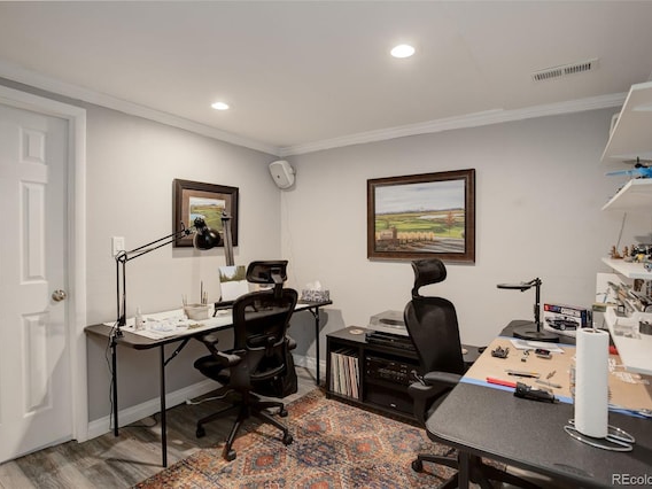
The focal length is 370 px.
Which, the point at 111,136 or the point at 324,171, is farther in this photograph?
the point at 324,171

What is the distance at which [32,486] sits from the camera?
80.0 inches

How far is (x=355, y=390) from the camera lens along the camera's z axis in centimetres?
312

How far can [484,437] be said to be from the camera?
1163 millimetres

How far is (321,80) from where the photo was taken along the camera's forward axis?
2359 millimetres

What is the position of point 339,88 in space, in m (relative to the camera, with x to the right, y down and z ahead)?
(0.09, -1.03, 2.49)

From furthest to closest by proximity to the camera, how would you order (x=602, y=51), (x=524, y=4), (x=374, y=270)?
(x=374, y=270), (x=602, y=51), (x=524, y=4)

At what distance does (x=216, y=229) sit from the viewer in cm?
337

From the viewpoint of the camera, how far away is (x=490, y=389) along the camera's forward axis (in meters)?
1.54

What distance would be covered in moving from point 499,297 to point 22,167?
3.46m

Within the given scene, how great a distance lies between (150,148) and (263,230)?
1.39 metres

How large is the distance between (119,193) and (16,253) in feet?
2.40

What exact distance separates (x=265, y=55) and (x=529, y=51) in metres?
1.41

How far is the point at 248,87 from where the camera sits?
2.46 metres

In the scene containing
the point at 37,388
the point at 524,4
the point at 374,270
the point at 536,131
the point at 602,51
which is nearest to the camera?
the point at 524,4

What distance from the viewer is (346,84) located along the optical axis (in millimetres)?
2415

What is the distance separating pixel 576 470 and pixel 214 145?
10.8ft

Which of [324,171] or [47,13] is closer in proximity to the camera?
[47,13]

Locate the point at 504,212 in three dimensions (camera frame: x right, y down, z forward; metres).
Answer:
(1.40, -0.25, 2.96)

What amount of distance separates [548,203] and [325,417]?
2.32m

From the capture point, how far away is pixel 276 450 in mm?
2430

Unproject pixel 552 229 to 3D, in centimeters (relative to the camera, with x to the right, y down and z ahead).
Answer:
(167, -11, 279)

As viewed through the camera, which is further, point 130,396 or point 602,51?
point 130,396
